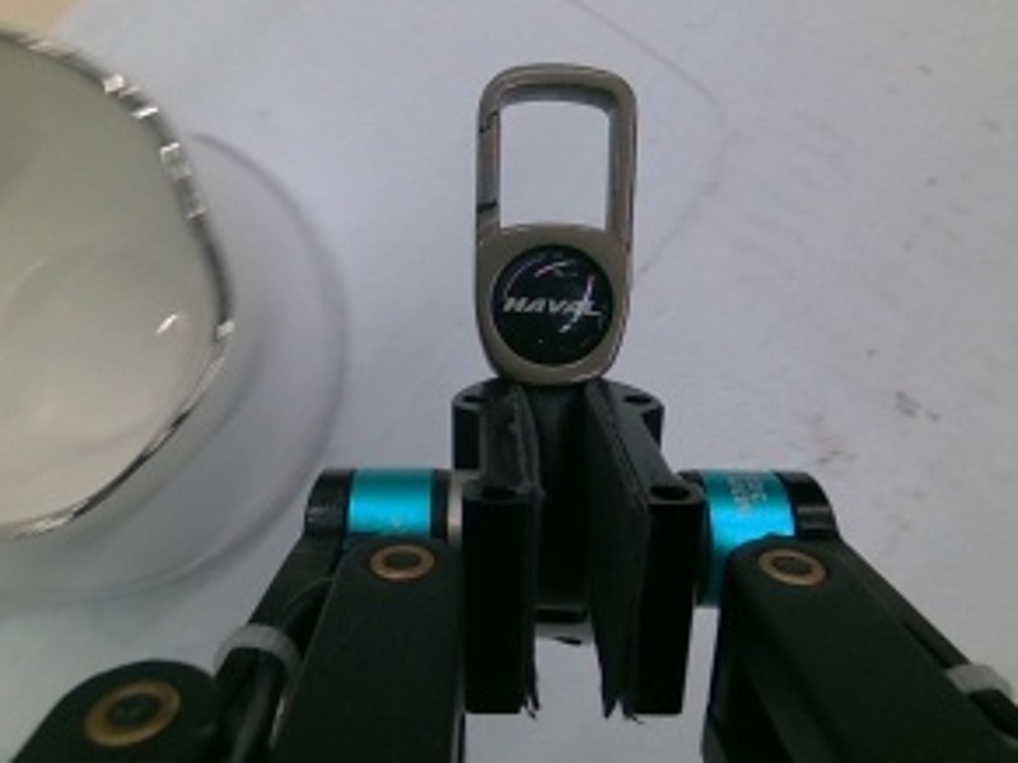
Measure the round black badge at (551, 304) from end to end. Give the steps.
Physical size: about 1.9 cm
Opposite edges: (491, 304), (610, 304)
Apparent size = 610 - 491 = 119 px
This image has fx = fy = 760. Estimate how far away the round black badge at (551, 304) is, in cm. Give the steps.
Depth = focal length * physical size / apparent size = 760 * 1.9 / 119 = 12.1 cm
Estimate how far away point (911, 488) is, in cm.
25.4
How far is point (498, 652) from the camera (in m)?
0.08
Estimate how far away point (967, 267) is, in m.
0.27
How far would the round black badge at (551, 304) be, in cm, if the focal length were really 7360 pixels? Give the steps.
Depth = focal length * physical size / apparent size = 7360 * 1.9 / 119 = 117.5 cm
